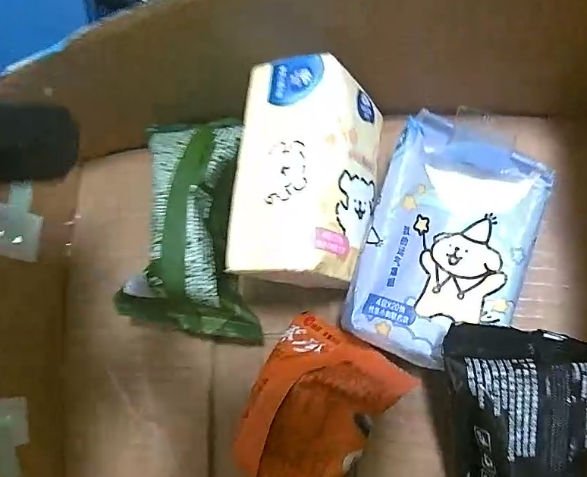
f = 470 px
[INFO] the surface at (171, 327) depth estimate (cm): 23.2
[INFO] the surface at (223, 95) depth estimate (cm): 22.1
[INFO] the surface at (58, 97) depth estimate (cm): 21.9
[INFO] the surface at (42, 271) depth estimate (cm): 24.9
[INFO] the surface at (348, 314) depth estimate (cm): 17.6
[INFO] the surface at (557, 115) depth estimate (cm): 19.4
